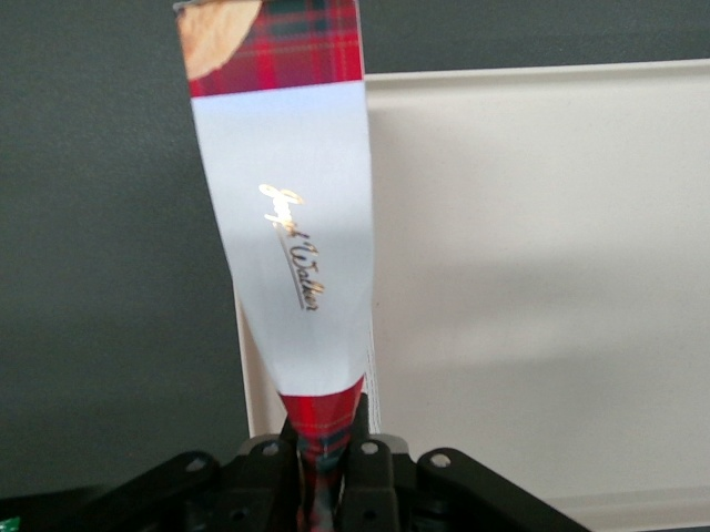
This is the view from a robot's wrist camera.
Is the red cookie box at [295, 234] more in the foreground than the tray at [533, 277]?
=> yes
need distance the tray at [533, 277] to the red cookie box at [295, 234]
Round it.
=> 19 centimetres
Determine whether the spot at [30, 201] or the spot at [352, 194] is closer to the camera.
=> the spot at [352, 194]
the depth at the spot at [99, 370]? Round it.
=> 24 centimetres
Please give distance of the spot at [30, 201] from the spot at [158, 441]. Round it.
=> 15 centimetres
